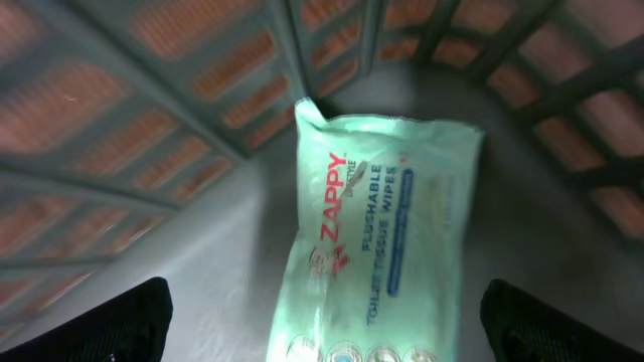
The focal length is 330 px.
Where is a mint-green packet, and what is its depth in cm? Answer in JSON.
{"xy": [367, 310], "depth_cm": 12.9}
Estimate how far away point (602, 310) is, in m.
0.145
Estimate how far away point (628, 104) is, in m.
0.111
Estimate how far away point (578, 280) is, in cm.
14.7
